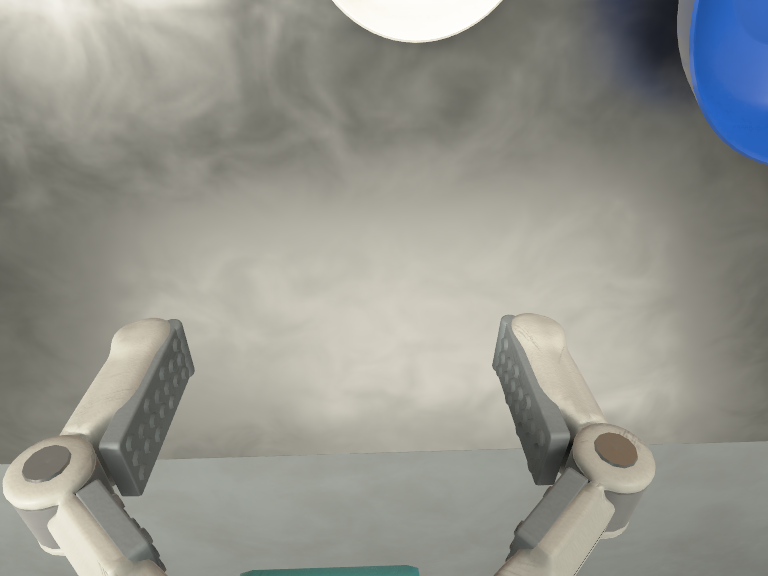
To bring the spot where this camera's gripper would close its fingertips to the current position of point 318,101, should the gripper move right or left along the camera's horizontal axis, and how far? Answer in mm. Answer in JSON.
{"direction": "left", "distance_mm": 31}

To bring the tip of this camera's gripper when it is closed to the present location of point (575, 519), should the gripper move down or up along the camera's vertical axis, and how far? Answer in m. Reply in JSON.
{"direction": "down", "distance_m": 0.022}

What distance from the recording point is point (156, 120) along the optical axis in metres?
0.32

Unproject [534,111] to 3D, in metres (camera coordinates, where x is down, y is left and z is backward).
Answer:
(-0.113, -0.096, -0.329)

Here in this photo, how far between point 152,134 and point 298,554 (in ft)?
7.75

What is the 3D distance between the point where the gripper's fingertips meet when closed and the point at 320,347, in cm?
32.4

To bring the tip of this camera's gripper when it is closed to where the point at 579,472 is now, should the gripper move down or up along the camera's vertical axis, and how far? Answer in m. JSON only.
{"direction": "down", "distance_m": 0.019}

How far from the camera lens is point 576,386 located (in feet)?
0.32

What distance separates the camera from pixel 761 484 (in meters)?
2.14

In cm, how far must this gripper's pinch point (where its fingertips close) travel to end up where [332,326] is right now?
30.8

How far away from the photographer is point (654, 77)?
12.59 inches

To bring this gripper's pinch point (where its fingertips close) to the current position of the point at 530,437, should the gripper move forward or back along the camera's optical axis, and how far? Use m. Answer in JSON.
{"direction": "back", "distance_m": 0.020}

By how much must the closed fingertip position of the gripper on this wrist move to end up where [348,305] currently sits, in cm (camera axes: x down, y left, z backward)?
(0.2, 1.9, -29.4)

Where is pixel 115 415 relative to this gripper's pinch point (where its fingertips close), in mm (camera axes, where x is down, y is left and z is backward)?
(10, 38, 29)

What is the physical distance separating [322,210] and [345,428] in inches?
9.32

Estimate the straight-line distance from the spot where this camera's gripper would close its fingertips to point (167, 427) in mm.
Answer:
41

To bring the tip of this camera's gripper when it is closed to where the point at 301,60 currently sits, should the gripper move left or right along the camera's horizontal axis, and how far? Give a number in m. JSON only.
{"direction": "left", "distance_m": 0.040}

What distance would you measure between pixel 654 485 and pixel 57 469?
8.074ft

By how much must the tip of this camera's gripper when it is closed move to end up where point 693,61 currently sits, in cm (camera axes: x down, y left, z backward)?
(-12.3, -16.0, -13.2)

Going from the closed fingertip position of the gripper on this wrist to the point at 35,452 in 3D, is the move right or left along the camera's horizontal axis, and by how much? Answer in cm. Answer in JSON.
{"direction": "left", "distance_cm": 4.7}
